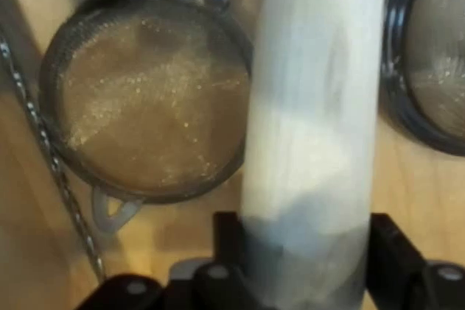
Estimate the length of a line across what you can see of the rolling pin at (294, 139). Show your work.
True size ≈ 3.5 cm
Edges: (247, 136), (374, 145)
Size in pixels = √((374 − 247)² + (145 − 136)²) = 127 px
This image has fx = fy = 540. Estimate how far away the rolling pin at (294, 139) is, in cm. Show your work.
Distance from the camera = focal length × true size / size in pixels = 540 × 3.5 / 127 = 14.9 cm
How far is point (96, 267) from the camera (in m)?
0.206
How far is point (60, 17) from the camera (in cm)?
17.3
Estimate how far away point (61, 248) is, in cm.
19.6
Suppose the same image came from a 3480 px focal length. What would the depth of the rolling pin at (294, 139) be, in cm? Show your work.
Distance from the camera = focal length × true size / size in pixels = 3480 × 3.5 / 127 = 95.9 cm
